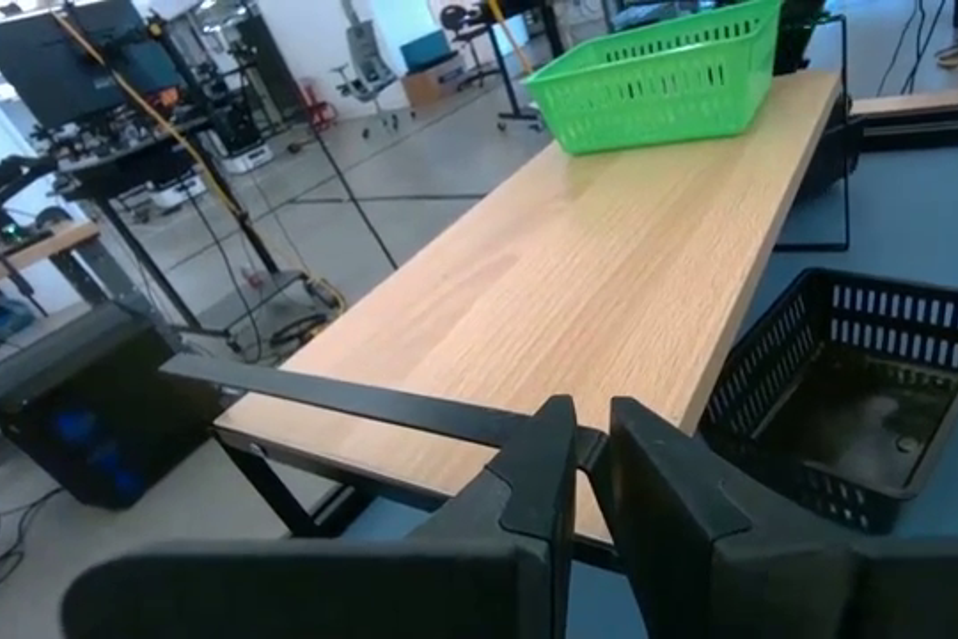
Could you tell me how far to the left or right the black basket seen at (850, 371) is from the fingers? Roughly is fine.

7 inches right to line up with the black basket seen at (850, 371).

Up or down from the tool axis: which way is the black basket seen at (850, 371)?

To aim directly at the black basket seen at (850, 371), the end effector must shift, in its own frame, down.

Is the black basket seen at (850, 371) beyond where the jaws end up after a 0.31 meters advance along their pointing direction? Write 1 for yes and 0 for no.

0

